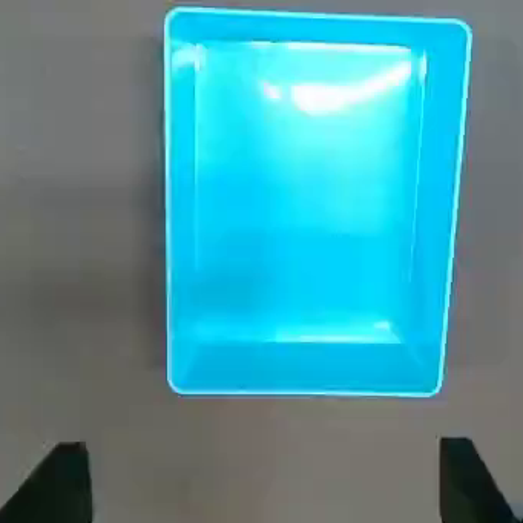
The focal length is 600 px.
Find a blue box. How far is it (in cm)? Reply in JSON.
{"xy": [309, 203], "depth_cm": 58.2}
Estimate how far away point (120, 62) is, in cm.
54.8
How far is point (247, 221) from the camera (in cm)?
58.3
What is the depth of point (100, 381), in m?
0.611
